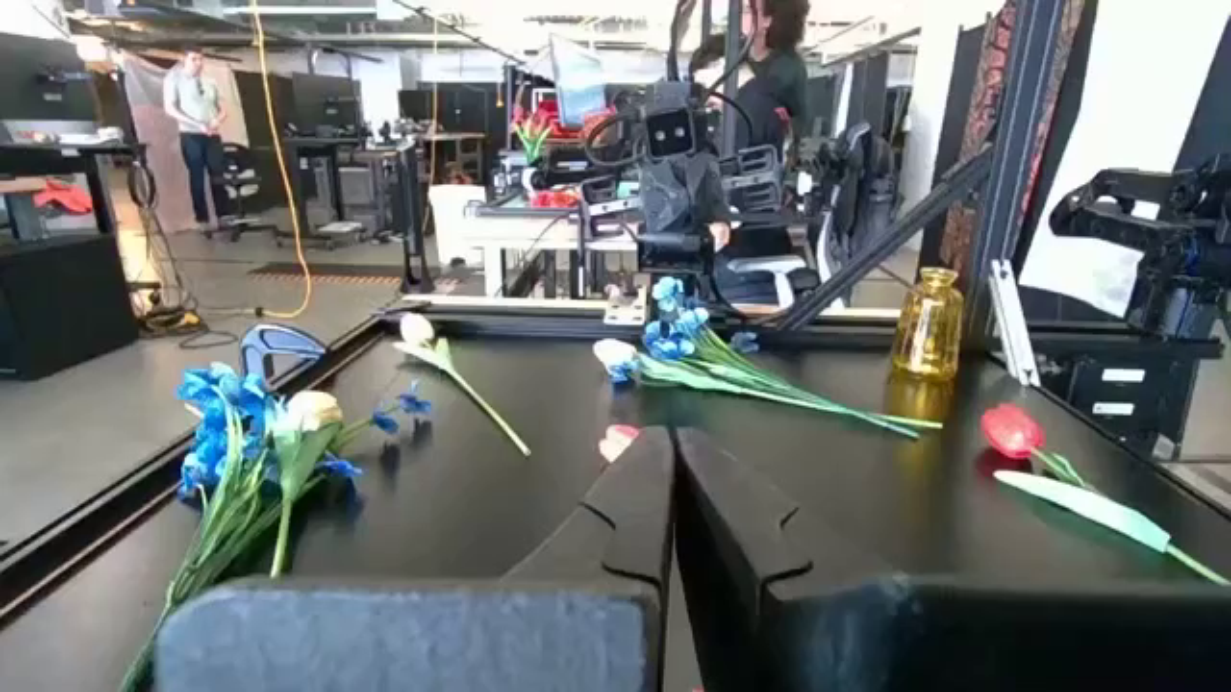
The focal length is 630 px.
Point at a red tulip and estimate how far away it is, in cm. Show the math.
Position in the image: (1014, 435)
Opposite edges: (990, 410), (1032, 452)
Span in the image = sqrt((1032 - 990)^2 + (452 - 410)^2) = 59 px
Real span: about 4.4 cm
Distance from the camera = focal length * real span / span in the image = 630 * 4.4 / 59 = 47.0 cm
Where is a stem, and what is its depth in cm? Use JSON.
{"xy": [1178, 554], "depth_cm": 37.4}
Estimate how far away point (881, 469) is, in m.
0.471
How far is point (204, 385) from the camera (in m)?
0.423
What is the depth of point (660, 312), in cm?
70.2
